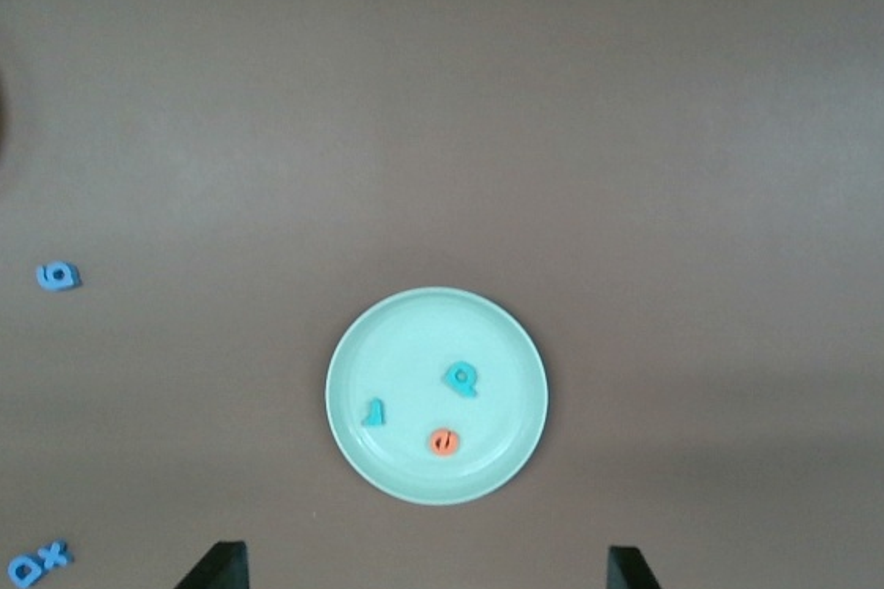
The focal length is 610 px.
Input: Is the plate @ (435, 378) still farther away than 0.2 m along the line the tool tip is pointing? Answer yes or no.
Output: Yes
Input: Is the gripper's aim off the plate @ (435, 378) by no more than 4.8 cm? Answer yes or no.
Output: Yes
